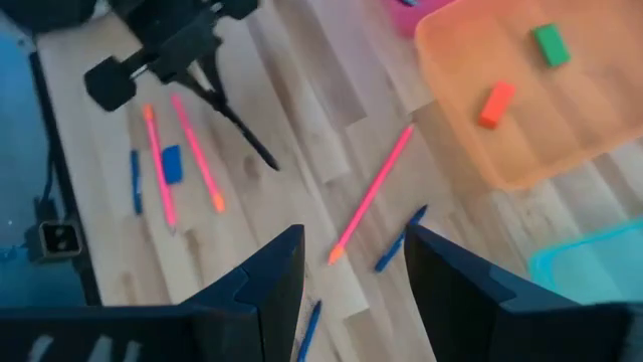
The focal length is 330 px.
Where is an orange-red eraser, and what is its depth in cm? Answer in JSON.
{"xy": [503, 91], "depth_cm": 34.6}
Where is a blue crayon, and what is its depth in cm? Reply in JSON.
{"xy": [418, 215], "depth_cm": 35.0}
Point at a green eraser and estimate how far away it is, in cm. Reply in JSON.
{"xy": [546, 33], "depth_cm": 34.6}
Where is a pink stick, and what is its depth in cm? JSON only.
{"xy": [148, 112], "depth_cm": 44.1}
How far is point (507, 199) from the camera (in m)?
0.337
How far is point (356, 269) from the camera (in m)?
0.357
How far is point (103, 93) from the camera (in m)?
0.293
